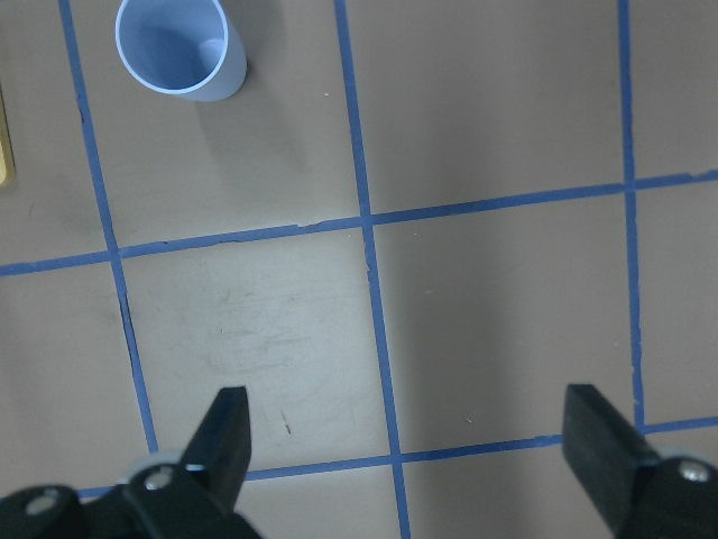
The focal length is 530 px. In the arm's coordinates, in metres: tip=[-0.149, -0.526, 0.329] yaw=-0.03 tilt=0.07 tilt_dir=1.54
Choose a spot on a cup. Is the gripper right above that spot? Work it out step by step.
Cup: at (181, 47)
Going straight down, the gripper lands at: (389, 259)
Offset right in the image ≈ -0.176 m
Offset up in the image ≈ 0.187 m
Image right, in the arm's axes = (cos(yaw), sin(yaw)) = (cos(-0.03), sin(-0.03)) = (1.000, -0.030)
Image up, in the arm's axes = (-sin(yaw), cos(yaw)) = (0.030, 1.000)
Move = offset right · image right + offset up · image up = -0.176 · (1.000, -0.030) + 0.187 · (0.030, 1.000) = (-0.170, 0.192) m
Target = tip + move = (-0.149, -0.526) + (-0.170, 0.192) = (-0.319, -0.334) m
Length of the move = √((-0.170)² + 0.192²) = 0.256 m
Lined up (within 0.02 m)? 0.256 ≥ 0.02, so no
